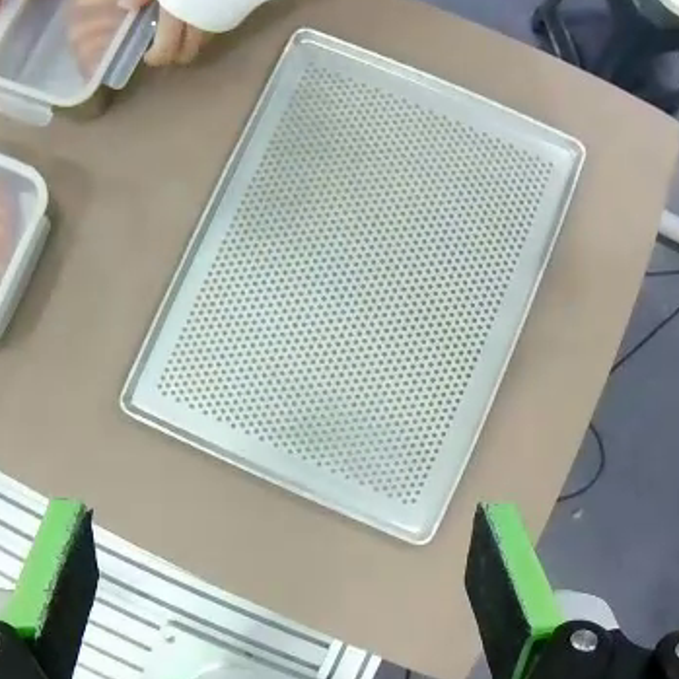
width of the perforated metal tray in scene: 31.0 cm
